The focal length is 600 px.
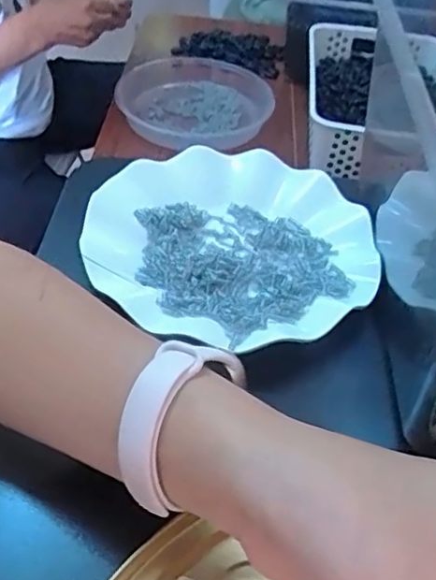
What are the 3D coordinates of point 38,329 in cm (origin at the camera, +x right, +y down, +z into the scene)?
(-7.6, 1.7, 26.0)

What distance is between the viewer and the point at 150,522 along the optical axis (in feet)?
0.897

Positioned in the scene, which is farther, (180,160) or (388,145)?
(388,145)

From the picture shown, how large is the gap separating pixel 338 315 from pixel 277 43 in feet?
2.967

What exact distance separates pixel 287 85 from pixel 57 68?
511 millimetres

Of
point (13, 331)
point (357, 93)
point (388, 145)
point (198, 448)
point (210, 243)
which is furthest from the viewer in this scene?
point (357, 93)

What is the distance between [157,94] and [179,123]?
114 millimetres

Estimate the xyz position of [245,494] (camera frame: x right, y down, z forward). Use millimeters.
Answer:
(9, 63, 185)

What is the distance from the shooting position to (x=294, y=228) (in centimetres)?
41.8

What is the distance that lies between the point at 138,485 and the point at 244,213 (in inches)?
9.80

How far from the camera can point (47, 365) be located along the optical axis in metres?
0.253

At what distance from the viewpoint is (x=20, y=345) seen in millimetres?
262

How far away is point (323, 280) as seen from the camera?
37.7 cm

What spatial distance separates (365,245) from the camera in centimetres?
39.0

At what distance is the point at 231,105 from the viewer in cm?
97.3

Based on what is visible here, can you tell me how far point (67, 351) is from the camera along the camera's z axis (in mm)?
252

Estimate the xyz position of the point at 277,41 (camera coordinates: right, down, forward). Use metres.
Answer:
(0.110, -0.460, 1.118)

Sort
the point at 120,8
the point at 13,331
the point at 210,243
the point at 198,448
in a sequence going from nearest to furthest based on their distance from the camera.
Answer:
the point at 198,448 < the point at 13,331 < the point at 210,243 < the point at 120,8

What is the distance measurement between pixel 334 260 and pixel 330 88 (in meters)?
0.562

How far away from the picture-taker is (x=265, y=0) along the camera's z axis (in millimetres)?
1455

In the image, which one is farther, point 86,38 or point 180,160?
point 86,38

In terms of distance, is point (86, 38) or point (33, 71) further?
point (33, 71)

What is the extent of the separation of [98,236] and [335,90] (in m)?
0.598
